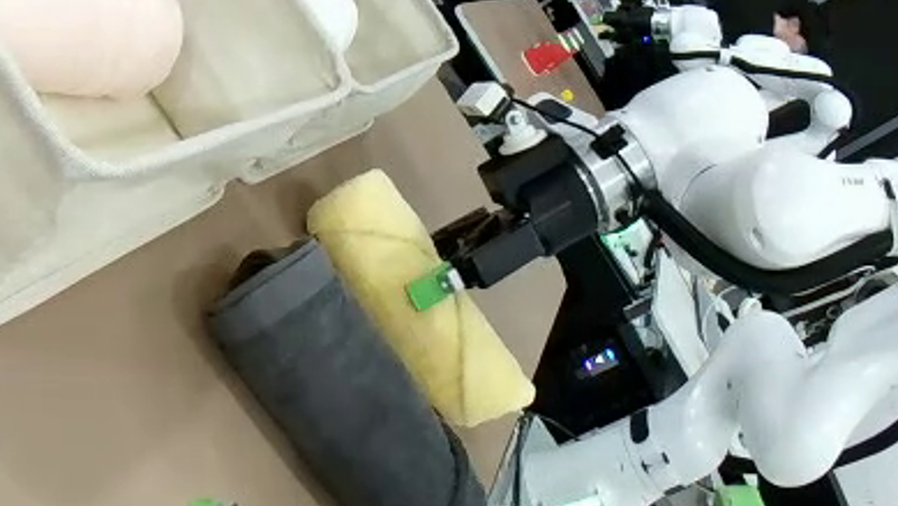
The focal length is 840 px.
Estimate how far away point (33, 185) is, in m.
0.284
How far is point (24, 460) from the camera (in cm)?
33.8
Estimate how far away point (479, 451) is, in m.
0.709
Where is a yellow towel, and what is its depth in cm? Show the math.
Position in the image: (462, 368)
Endpoints: (338, 187), (496, 415)
Size in pixels = √((496 − 338)² + (415 − 187)²) = 277 px
True size ≈ 21.1 cm
Distance = focal length × true size ÷ size in pixels = 840 × 21.1 ÷ 277 = 64.0 cm
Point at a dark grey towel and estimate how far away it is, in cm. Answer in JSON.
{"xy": [294, 333], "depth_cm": 46.7}
